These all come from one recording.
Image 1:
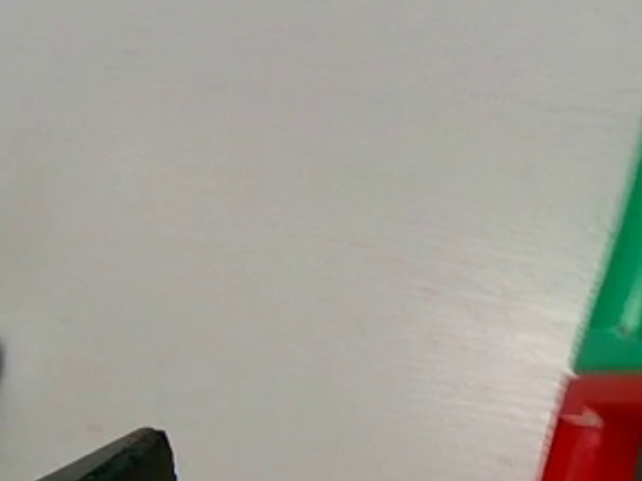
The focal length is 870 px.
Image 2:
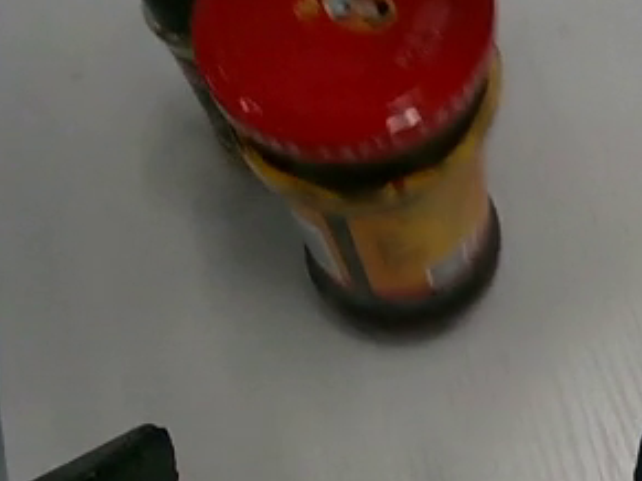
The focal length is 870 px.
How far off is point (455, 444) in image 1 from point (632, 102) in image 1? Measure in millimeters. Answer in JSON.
{"answer_mm": 154}

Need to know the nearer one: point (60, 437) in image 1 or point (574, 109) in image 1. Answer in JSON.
{"answer": "point (574, 109) in image 1"}

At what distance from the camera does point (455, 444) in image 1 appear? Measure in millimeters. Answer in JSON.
{"answer_mm": 326}

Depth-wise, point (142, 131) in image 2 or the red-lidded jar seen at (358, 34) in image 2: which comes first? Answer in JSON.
{"answer": "red-lidded jar seen at (358, 34) in image 2"}

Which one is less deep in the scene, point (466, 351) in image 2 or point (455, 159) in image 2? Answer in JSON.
{"answer": "point (455, 159) in image 2"}

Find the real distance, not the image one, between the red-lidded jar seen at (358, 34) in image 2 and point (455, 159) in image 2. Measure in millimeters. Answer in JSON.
{"answer_mm": 35}

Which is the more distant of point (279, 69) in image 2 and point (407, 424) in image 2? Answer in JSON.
{"answer": "point (407, 424) in image 2"}

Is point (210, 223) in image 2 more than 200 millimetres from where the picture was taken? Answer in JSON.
{"answer": true}

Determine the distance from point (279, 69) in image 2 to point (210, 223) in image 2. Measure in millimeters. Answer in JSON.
{"answer_mm": 150}

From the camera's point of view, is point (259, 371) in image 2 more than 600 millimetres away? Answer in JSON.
{"answer": false}

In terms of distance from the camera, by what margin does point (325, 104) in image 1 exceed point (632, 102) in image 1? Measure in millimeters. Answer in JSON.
{"answer_mm": 69}

